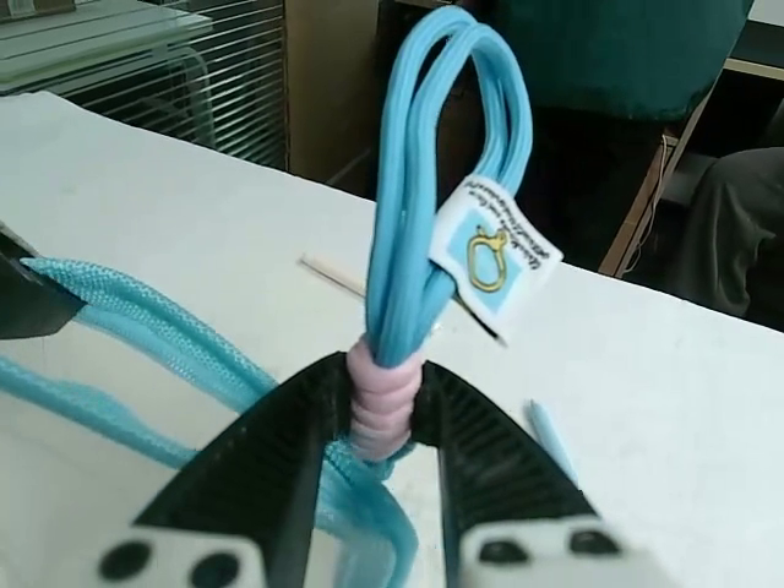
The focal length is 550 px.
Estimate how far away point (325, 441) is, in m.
0.118
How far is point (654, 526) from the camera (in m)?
0.301
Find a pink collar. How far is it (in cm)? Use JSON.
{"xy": [382, 417], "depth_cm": 13.2}
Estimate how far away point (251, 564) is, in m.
0.076
